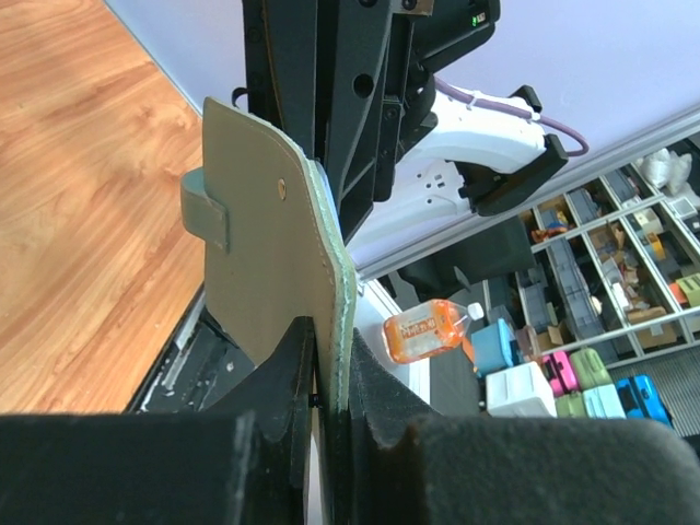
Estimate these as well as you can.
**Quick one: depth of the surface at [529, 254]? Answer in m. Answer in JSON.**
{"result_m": 2.622}

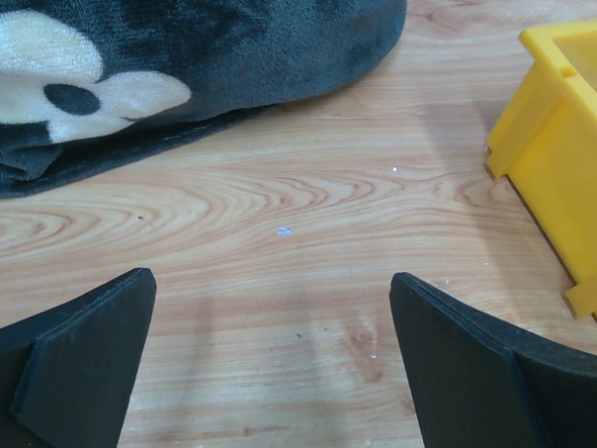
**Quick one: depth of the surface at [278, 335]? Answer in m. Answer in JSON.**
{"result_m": 0.216}

